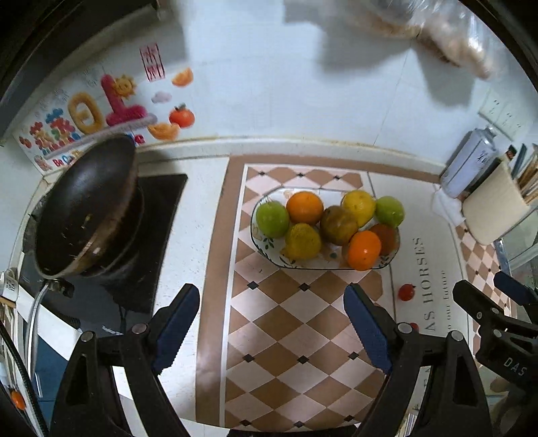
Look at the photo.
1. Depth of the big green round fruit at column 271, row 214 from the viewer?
321 millimeters
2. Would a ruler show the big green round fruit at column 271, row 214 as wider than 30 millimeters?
yep
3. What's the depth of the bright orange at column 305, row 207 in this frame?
332 millimeters
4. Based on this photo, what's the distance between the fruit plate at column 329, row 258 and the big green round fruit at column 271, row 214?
123 millimeters
